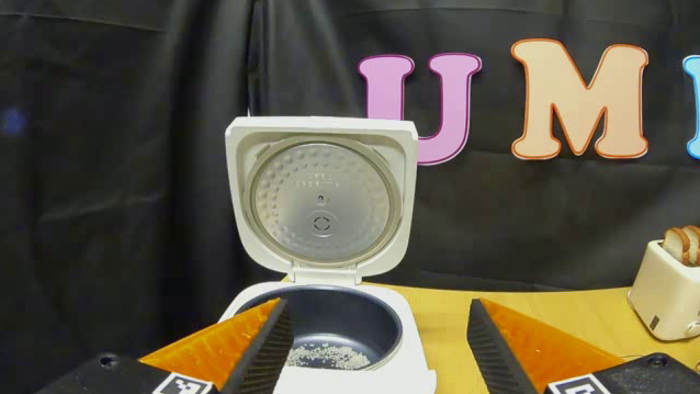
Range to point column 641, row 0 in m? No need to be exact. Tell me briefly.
0.47 m from the camera.
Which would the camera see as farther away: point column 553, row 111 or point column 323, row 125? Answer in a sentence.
Point column 553, row 111 is the more distant one.
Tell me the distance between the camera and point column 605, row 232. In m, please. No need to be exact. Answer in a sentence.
I'd estimate 0.66 m.
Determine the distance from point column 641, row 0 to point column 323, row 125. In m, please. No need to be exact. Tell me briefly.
Close to 0.80 m.
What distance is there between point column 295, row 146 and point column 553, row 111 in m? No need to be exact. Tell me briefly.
0.57 m or so.
